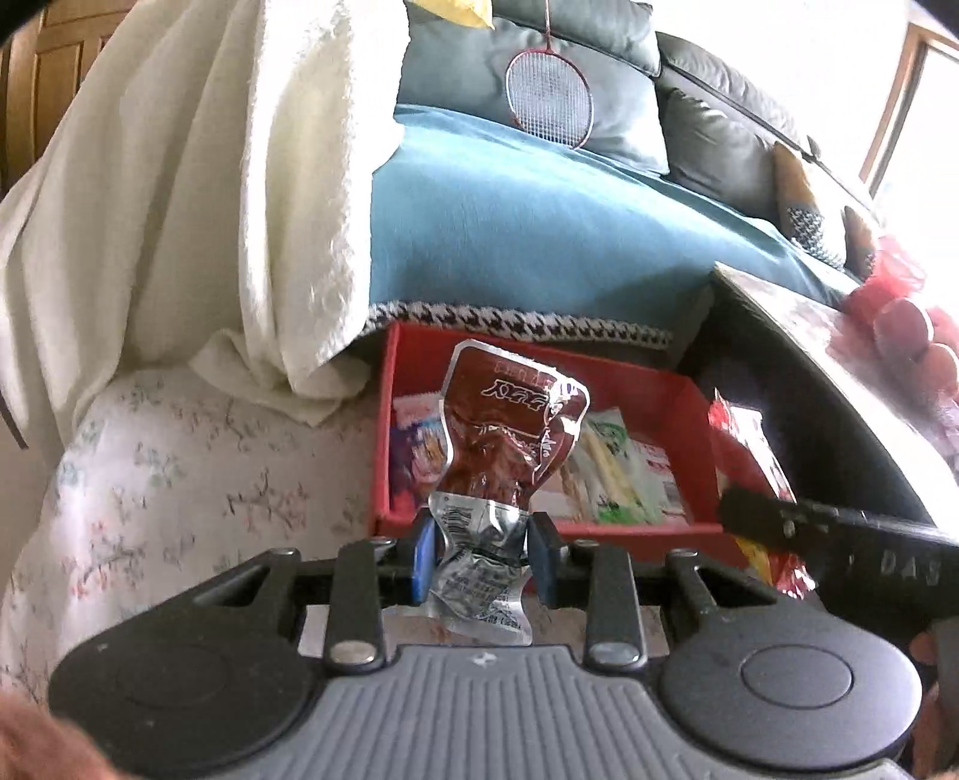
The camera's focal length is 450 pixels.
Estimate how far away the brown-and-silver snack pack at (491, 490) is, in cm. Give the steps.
Real size ~ 9.6 cm
Edge pixels: (457, 632), (525, 357)
Apparent size = sqrt((525 - 457)**2 + (632 - 357)**2) = 283 px
Distance from the camera = focal length * real size / apparent size = 450 * 9.6 / 283 = 15.3 cm
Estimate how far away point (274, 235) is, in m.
0.24
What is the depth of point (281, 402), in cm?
31.4
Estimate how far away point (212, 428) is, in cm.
28.0
